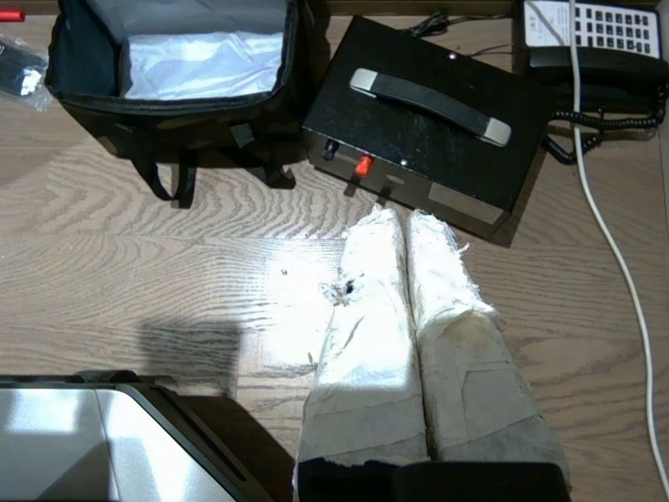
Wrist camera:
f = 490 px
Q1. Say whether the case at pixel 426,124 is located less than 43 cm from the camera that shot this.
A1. no

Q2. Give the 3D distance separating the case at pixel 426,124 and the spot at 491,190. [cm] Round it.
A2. 11 cm

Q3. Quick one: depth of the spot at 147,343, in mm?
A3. 704 mm

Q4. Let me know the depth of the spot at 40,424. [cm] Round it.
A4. 43 cm

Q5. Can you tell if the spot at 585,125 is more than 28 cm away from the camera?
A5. yes

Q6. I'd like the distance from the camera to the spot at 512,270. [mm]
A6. 684 mm

